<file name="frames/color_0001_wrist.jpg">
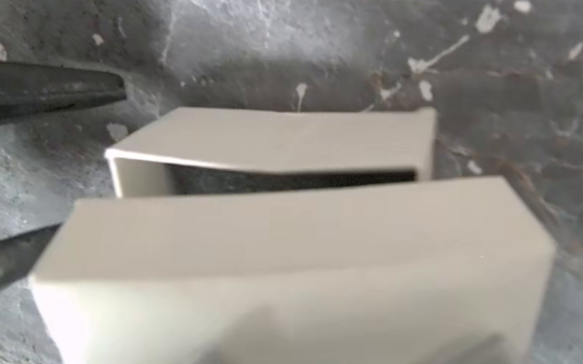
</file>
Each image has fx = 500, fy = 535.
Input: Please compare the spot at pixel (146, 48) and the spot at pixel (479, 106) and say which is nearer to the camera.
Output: the spot at pixel (479, 106)
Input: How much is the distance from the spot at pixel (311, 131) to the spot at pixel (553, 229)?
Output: about 6.2 centimeters
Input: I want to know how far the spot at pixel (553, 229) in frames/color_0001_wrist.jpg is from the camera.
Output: about 11.9 centimeters
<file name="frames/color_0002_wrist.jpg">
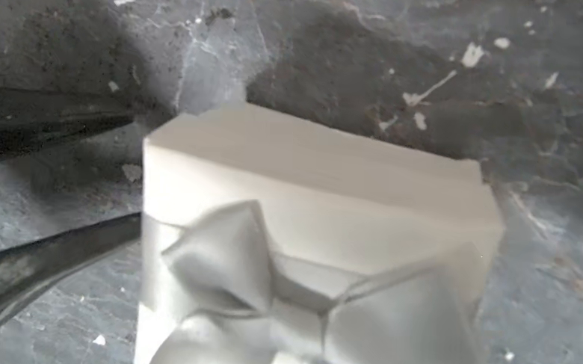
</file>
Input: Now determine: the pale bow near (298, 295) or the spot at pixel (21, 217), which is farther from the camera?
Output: the spot at pixel (21, 217)
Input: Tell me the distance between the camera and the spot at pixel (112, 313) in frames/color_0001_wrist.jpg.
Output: about 7.0 centimeters
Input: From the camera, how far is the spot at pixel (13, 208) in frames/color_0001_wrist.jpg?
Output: about 19.4 centimeters
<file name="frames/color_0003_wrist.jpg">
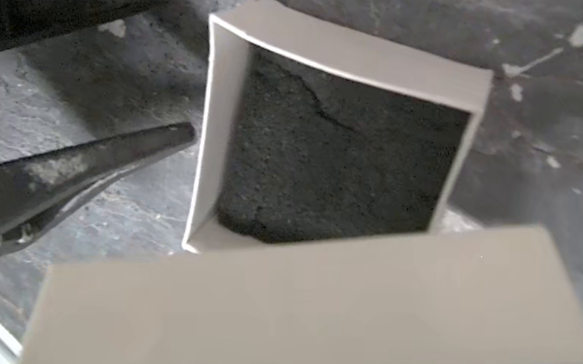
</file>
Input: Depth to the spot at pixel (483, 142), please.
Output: about 14.4 centimeters
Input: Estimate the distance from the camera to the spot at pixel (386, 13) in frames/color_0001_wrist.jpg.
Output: about 11.4 centimeters
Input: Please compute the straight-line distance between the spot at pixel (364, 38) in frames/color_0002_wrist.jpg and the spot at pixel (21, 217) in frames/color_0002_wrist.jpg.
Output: about 14.7 centimeters
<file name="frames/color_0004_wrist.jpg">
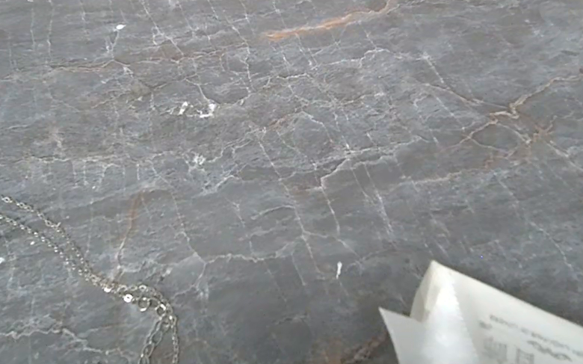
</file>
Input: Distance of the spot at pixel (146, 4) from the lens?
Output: about 28.2 centimeters
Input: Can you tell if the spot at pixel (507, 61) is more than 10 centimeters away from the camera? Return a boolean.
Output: true
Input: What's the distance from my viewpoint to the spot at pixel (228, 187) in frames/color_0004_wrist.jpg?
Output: about 21.9 centimeters
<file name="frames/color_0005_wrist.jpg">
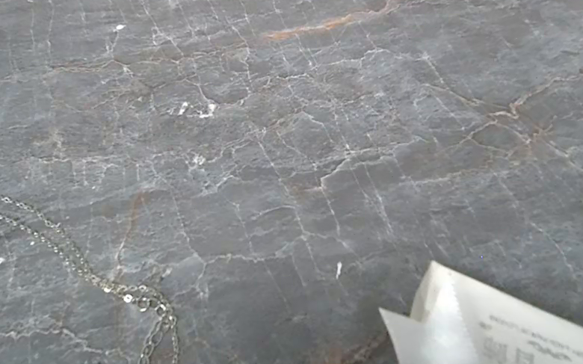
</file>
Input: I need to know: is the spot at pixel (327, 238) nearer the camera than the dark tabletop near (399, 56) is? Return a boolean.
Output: true
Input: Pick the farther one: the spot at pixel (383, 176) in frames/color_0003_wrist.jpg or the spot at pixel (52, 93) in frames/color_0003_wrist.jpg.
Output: the spot at pixel (52, 93) in frames/color_0003_wrist.jpg
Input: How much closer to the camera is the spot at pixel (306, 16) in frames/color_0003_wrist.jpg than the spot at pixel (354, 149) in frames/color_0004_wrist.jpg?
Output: 7.9 centimeters
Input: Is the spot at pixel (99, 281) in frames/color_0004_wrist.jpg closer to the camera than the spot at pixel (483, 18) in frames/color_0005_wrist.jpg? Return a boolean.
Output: true
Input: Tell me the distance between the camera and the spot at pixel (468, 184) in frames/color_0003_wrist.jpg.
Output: about 15.1 centimeters
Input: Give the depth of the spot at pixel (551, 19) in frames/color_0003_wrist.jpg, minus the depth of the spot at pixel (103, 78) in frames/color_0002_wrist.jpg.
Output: -3.9 centimeters
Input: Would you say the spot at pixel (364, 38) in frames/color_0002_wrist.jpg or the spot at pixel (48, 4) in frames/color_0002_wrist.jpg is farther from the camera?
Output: the spot at pixel (48, 4) in frames/color_0002_wrist.jpg
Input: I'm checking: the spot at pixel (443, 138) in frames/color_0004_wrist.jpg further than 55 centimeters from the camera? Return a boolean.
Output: false
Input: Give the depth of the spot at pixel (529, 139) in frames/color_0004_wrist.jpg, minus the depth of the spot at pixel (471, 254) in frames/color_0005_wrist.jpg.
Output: 3.2 centimeters
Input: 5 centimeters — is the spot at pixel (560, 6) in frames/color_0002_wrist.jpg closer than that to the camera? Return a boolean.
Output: false
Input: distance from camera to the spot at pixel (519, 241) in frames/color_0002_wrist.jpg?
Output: about 13.3 centimeters
